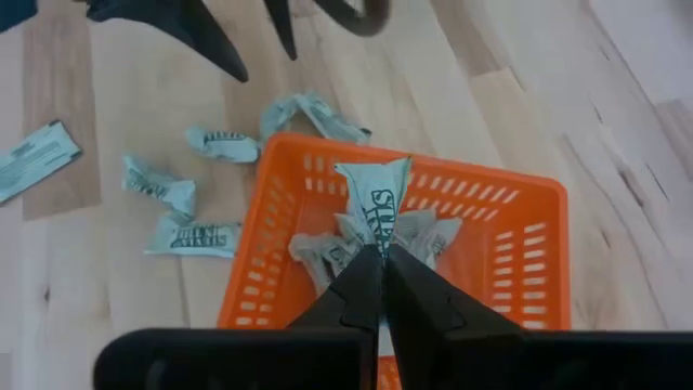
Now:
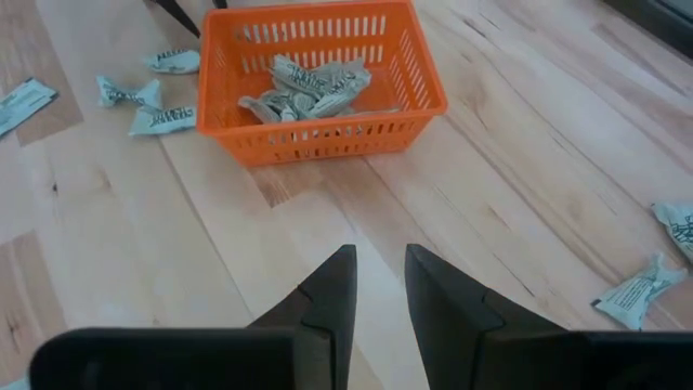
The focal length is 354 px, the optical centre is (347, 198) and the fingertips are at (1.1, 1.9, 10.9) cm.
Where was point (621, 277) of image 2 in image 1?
out of view
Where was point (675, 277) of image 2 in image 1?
out of view
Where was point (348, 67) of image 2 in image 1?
[441, 225]
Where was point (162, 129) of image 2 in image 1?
[186, 251]
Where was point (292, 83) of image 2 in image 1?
[364, 229]
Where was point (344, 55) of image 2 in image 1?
[442, 207]
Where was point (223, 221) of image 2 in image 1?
out of view
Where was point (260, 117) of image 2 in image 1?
[311, 275]
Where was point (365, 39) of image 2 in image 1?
[478, 202]
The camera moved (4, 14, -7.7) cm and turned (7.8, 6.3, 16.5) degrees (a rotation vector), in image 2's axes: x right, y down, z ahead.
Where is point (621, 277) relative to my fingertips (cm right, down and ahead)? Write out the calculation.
In image 1: out of view, so can't triangulate
Estimated depth ≈ 23.2 cm
Right of the camera ≈ 18.2 cm
Down from the camera ≈ 5.3 cm
Offset = (right, down, depth) - fingertips = (18.2, 5.3, 23.2) - (1.1, 1.9, 10.9) = (17.1, 3.4, 12.3) cm
Between the fingers? no
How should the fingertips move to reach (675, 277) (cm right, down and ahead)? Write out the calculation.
In image 1: out of view, so can't triangulate
Estimated depth ≈ 22.3 cm
Right of the camera ≈ 20.9 cm
Down from the camera ≈ 5.1 cm
Offset = (right, down, depth) - fingertips = (20.9, 5.1, 22.3) - (1.1, 1.9, 10.9) = (19.8, 3.2, 11.4) cm
Between the fingers? no
